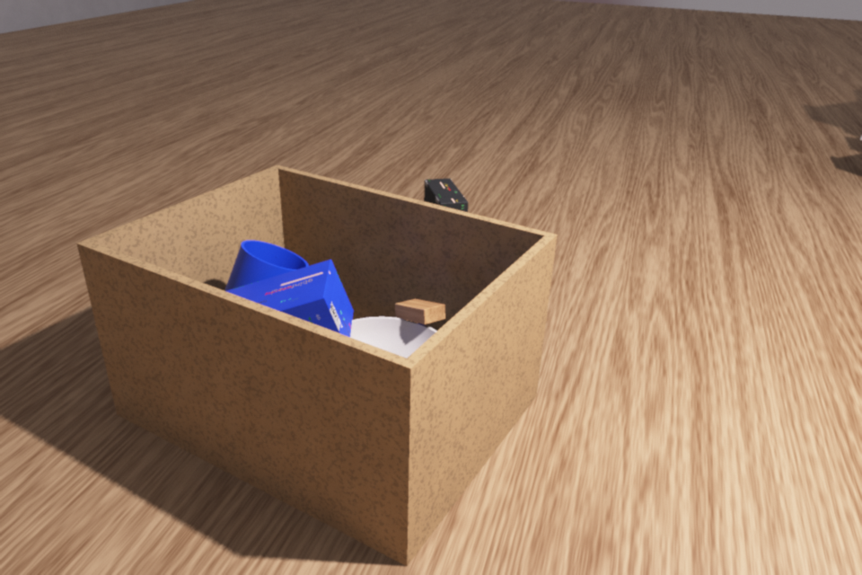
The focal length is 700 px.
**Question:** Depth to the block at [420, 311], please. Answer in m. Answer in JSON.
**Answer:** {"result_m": 0.77}

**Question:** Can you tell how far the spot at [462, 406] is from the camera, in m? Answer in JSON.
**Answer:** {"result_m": 0.65}

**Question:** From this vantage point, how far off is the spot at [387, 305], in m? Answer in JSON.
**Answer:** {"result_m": 0.92}

